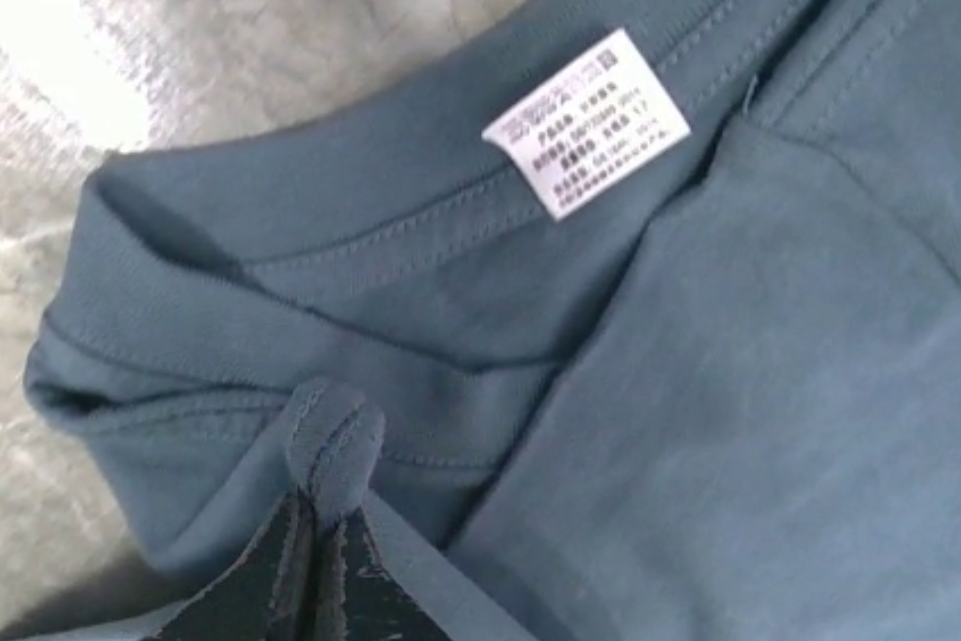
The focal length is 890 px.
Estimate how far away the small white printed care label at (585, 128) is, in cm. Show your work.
Actual size: about 2.6 cm
Endpoints: (521, 171), (657, 80)
Apparent size = sqrt((657 - 521)^2 + (171 - 80)^2) = 164 px
Distance = focal length * actual size / apparent size = 890 * 2.6 / 164 = 14.1 cm
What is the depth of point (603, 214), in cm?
16.1
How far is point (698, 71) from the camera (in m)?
0.148
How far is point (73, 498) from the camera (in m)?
0.195
